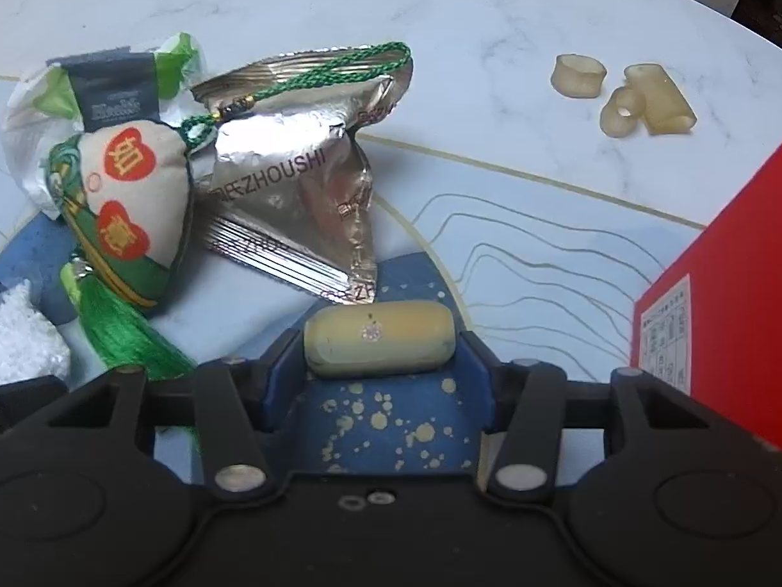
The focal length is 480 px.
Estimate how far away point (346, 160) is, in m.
0.175
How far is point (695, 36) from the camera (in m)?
0.308
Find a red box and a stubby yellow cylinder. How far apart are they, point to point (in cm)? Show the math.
Red box: pixel (777, 279), depth ≈ 9.0 cm
Stubby yellow cylinder: pixel (378, 338), depth ≈ 13.9 cm
Gap across the image ≈ 10.4 cm
Depth gap = 13.9 - 9.0 = 4.9 cm
Distance = sqrt(gap across the image^2 + depth gap^2) = sqrt(10.4^2 + 4.9^2) = 11.5 cm
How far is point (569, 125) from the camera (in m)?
0.240
